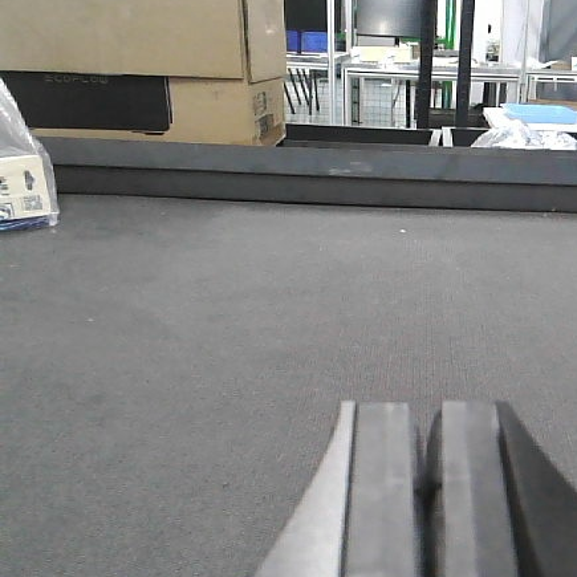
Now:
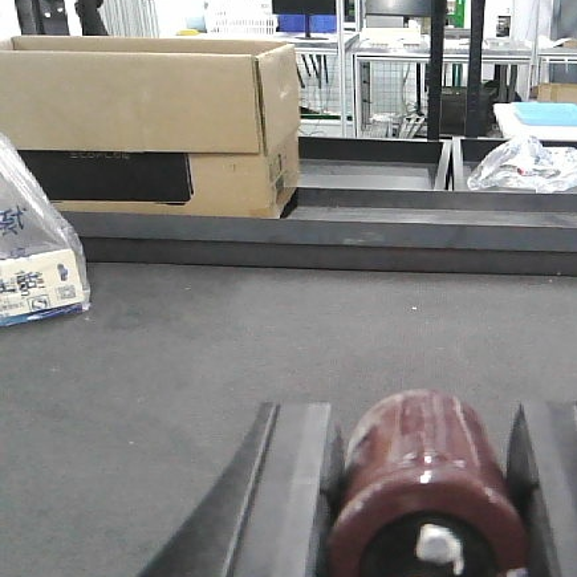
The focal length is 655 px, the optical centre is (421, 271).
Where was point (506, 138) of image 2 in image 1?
[496, 127]
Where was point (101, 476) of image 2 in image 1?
[54, 343]
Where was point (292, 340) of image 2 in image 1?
[272, 251]
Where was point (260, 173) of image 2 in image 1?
[243, 101]
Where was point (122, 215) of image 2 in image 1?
[97, 141]
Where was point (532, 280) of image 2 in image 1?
[525, 214]
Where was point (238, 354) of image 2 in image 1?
[213, 259]
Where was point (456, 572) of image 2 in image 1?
out of view
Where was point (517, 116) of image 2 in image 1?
[508, 114]
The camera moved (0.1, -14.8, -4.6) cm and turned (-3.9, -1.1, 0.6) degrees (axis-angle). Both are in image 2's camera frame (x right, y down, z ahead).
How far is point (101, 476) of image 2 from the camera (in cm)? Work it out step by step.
Match in image 1: (54, 343)
Lens distortion: small
Without the rotation = (54, 343) rotated by (3.9, 1.1, -0.6) degrees = (73, 301)
Disparity in y = 301 − 476 = -175 px
Pixels from centre = 301 − 271 = 30 px
Depth = (focal length × move down − pixels from centre × move ahead) ÷ disparity = (655 × (-14.8) − 30 × (-4.6)) ÷ (-175) = (-9694 − (-138)) ÷ (-175) = -9556 ÷ (-175) = 54.6 cm
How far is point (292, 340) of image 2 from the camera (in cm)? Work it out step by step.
Match in image 1: (272, 251)
Lens distortion: small
Without the rotation = (272, 251) rotated by (3.9, 1.1, -0.6) degrees = (284, 208)
Disparity in y = 208 − 340 = -132 px
Pixels from centre = 208 − 271 = -63 px
Depth = (focal length × move down − pixels from centre × move ahead) ÷ disparity = (655 × (-14.8) − (-63) × (-4.6)) ÷ (-132) = (-9694 − 289.8) ÷ (-132) = -9983.8 ÷ (-132) = 75.6 cm
